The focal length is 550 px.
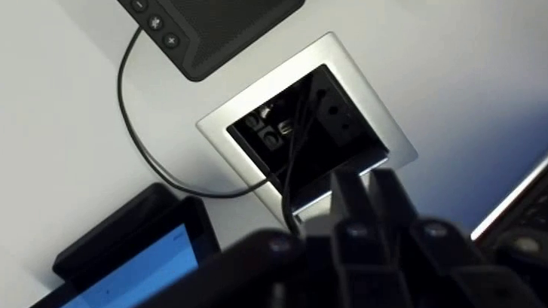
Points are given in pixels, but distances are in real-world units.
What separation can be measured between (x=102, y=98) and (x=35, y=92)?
6.5 centimetres

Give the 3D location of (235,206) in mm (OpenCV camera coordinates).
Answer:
(-41, 56, 592)

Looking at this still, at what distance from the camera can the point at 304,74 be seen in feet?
1.700

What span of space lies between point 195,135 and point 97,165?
10.9 centimetres

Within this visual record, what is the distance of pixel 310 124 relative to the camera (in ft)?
1.782

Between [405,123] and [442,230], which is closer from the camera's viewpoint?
[442,230]

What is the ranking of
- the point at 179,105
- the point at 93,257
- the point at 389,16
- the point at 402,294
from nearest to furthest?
the point at 402,294, the point at 389,16, the point at 179,105, the point at 93,257

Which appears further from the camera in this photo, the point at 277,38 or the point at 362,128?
the point at 362,128

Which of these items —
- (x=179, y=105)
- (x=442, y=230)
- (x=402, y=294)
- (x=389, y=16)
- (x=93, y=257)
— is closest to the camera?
(x=402, y=294)

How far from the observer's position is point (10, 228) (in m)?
0.605

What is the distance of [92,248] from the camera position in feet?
1.955

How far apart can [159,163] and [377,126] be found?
22.3cm

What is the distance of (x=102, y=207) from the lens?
1.941 feet

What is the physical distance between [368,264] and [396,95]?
1.424 feet

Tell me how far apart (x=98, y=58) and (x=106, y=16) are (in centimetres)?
4.2

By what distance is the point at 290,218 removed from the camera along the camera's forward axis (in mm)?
587

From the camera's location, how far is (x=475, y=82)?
521 mm

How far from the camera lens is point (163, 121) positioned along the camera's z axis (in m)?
0.542

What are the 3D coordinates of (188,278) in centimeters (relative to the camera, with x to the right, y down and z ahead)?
(-1.7, 2.4, 10.9)

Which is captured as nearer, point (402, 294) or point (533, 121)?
point (402, 294)

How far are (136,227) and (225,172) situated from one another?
0.111m

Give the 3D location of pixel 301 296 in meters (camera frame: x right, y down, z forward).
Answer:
(0.006, 0.032, 0.123)

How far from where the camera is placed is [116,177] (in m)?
0.573
